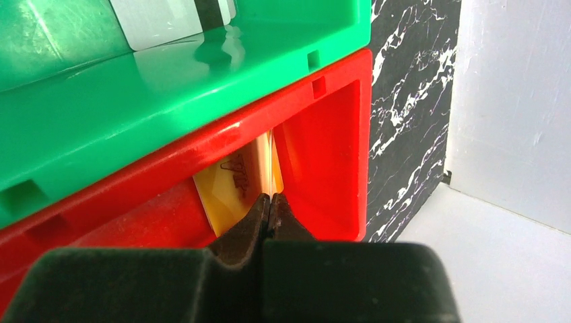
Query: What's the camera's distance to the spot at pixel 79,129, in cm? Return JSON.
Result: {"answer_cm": 6.9}
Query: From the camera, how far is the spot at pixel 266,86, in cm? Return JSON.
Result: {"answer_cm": 9.2}
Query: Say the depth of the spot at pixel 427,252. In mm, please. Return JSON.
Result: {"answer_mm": 33}
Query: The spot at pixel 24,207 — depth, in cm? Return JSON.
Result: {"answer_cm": 6.1}
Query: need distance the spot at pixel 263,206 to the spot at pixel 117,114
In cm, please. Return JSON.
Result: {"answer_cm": 6.5}
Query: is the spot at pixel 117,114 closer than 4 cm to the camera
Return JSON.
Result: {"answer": false}
